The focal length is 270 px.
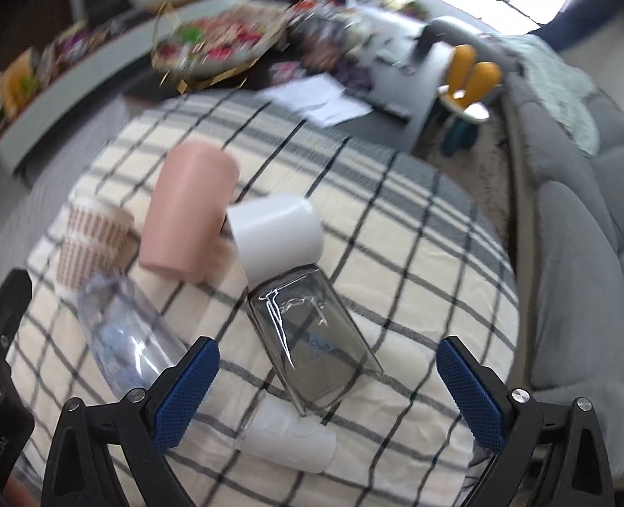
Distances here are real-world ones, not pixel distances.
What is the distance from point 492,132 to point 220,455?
1.926m

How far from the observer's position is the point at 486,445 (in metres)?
0.053

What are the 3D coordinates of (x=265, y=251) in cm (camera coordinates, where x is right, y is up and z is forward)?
(-3.2, 0.1, 17.8)

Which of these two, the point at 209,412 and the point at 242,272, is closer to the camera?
the point at 209,412

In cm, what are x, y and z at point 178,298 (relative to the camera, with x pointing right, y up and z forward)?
(-11.9, -3.9, 21.2)

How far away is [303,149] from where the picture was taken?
0.963ft

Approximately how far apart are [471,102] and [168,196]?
1.157 metres

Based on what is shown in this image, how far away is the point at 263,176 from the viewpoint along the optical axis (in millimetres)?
271

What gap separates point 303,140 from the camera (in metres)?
0.299

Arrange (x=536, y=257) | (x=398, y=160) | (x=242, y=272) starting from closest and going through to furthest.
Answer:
(x=242, y=272) → (x=398, y=160) → (x=536, y=257)

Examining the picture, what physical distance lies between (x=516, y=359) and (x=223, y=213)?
739 millimetres

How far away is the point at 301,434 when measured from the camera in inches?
5.81

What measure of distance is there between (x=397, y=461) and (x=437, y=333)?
5.09 inches

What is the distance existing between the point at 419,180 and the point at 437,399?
0.812 ft

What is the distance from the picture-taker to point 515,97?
104.8 cm

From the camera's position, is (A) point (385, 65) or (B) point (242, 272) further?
(A) point (385, 65)

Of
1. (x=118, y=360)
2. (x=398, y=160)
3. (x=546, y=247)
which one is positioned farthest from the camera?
(x=546, y=247)

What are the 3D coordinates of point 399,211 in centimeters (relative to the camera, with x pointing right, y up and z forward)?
(9.5, 4.6, 27.5)

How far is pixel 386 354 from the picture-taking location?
214 millimetres

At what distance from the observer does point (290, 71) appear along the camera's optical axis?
48.9 centimetres

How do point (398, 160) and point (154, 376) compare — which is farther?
point (398, 160)

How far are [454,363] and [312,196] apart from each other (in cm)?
21.6

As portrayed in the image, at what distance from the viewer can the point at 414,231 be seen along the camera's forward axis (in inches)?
10.52
